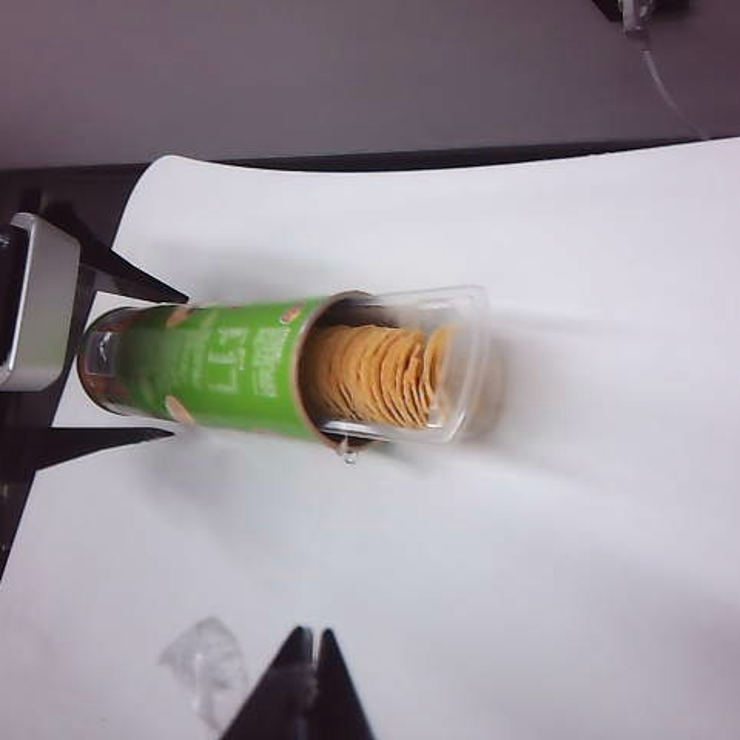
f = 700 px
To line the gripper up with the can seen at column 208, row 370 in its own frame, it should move 75mm left and 91mm down.
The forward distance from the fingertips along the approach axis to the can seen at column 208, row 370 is 216mm.
